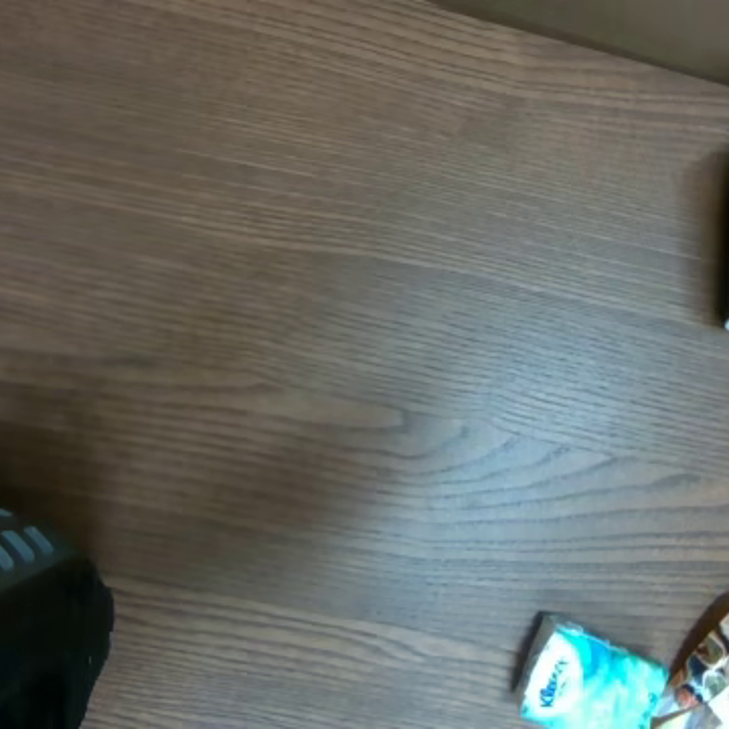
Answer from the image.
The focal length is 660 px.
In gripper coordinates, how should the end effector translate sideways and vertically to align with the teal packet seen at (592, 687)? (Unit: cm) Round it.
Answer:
Right by 8 cm; down by 24 cm
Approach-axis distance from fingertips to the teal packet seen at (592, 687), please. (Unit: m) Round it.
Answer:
0.17 m
